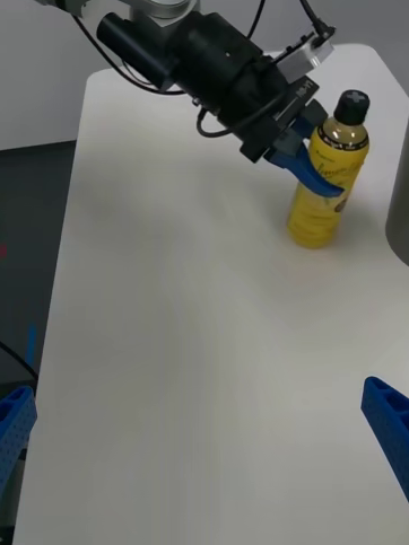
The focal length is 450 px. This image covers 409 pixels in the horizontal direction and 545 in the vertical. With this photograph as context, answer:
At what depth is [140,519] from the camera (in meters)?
0.370

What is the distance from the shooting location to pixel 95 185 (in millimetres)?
620

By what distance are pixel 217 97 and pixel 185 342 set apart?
0.246 m

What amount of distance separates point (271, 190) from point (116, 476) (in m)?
0.409

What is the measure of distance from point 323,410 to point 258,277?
0.169 m

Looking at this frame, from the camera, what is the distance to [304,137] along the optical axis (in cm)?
42.2

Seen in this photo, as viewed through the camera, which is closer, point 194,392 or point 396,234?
point 194,392

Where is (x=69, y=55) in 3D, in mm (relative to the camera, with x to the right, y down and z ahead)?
(-473, -761, 1531)

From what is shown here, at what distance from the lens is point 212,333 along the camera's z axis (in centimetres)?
48.0

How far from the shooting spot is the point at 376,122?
0.713 meters

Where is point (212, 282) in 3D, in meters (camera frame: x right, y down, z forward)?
(0.010, 0.012, 0.520)

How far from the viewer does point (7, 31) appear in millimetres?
1444

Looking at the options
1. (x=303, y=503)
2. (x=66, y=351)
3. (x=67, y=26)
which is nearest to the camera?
(x=303, y=503)

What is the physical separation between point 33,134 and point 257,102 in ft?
5.292

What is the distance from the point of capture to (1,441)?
0.409 ft

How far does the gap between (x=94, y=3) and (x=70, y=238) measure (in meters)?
0.271

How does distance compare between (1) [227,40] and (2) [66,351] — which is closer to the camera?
(1) [227,40]

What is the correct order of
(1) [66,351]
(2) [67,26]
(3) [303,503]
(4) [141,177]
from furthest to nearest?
(2) [67,26]
(4) [141,177]
(1) [66,351]
(3) [303,503]

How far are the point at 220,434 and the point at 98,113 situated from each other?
0.560 m

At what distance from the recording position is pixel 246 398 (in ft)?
1.424

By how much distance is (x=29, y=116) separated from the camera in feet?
5.563

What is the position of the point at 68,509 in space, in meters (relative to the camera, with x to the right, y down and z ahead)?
(-0.115, 0.200, 0.373)

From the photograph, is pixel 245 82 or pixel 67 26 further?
pixel 67 26
